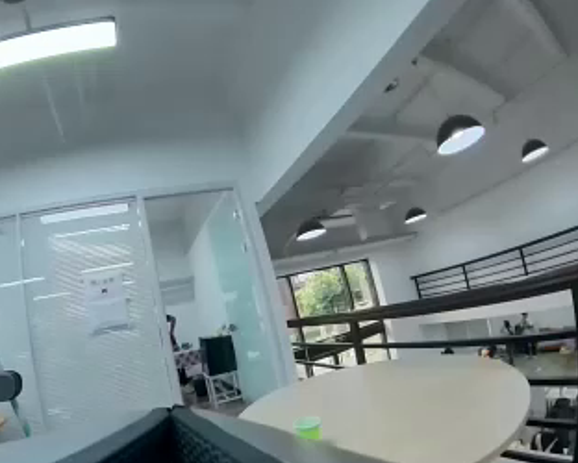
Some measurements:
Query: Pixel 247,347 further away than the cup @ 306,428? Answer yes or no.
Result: Yes.
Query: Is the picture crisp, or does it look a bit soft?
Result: It looks a bit soft, with fine details blurred.
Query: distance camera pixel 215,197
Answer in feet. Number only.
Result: 8.8
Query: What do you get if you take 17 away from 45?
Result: Taking 17 away from 45 leaves 28.
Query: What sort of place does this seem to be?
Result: It seems to be an office-like indoor space with glass partitions and a railed upper level.
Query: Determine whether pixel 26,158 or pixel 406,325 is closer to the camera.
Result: pixel 26,158
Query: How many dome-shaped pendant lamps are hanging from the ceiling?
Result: There are four dome-shaped pendant lamps.
